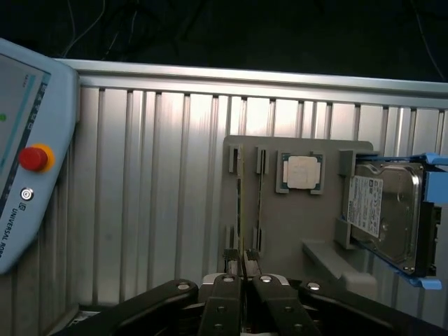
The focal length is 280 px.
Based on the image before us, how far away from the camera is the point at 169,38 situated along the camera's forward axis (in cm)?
121.1

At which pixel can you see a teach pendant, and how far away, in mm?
(28, 211), 353 mm

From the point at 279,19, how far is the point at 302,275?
45.47 inches

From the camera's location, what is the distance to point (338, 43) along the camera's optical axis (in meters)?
1.21

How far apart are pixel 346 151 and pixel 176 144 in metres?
0.23

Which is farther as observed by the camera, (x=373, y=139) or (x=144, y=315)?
(x=373, y=139)

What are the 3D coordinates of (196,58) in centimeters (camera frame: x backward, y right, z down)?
(-121.0, -11.8, -49.8)

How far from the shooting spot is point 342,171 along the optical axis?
370 mm

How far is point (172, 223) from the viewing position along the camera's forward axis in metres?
0.39

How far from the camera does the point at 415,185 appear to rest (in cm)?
24.1

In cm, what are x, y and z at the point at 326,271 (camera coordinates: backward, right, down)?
(-29.5, 11.1, 10.8)

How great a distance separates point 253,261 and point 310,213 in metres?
0.27

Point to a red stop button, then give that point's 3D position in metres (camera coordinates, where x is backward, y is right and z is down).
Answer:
[32,157], at (-0.330, -0.231, -0.016)

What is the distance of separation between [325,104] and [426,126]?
0.15 m

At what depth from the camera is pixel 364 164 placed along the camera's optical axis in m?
0.33

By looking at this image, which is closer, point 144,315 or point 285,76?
point 144,315

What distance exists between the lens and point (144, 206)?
1.284 feet

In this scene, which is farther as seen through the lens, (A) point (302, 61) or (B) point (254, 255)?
(A) point (302, 61)

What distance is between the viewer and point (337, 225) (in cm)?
37.7
